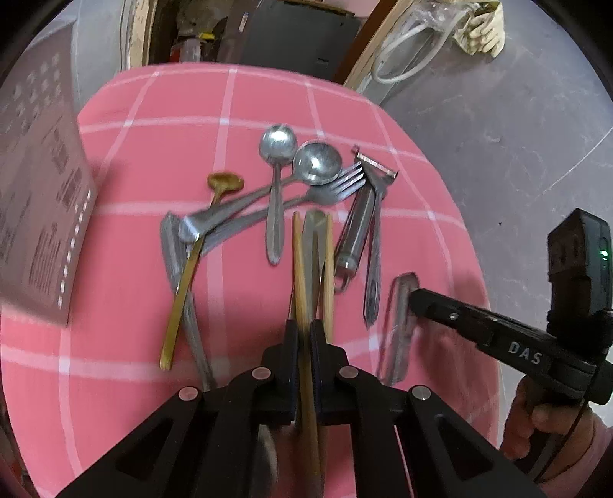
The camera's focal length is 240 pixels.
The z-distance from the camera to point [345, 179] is 20 centimeters.
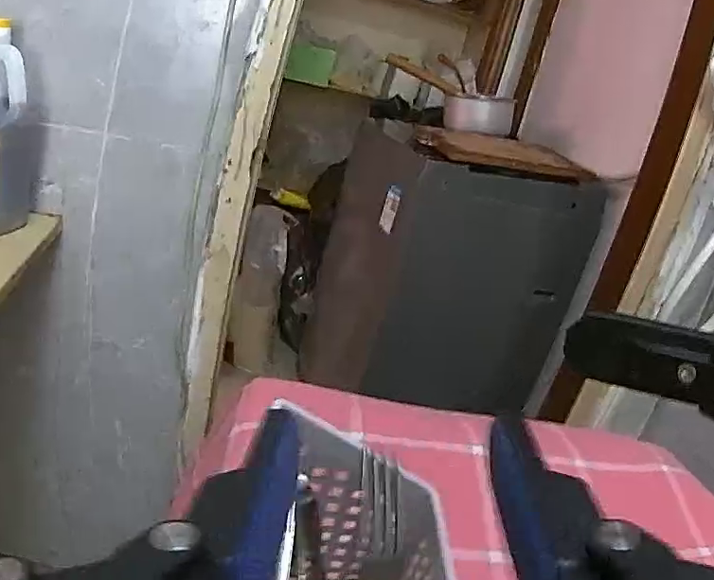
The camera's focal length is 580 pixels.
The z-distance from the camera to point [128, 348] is 79 centimeters.
